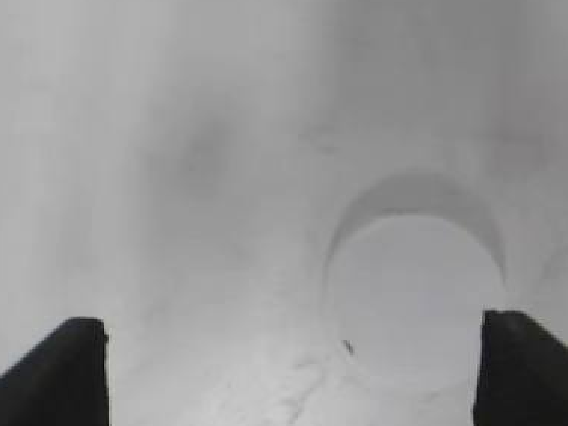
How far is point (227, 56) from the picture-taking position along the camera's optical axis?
14.8cm

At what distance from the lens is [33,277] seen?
0.159 metres

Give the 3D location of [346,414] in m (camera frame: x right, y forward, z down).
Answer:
(0.013, 0.157, 0.043)

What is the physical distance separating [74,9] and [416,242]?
3.24 inches

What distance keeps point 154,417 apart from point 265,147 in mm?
63

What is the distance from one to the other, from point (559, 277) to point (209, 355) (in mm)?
74

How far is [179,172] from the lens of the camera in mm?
153

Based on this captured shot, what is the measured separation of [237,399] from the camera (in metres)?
0.159

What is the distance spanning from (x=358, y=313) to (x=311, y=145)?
3.6 cm

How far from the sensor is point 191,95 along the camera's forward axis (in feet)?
0.491

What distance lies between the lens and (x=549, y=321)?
15.1cm

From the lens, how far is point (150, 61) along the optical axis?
149mm

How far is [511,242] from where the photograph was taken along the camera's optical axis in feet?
0.489

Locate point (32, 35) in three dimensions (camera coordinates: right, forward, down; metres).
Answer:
(-0.050, 0.150, -0.035)

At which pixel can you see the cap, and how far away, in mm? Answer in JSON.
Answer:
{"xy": [413, 278], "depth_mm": 151}
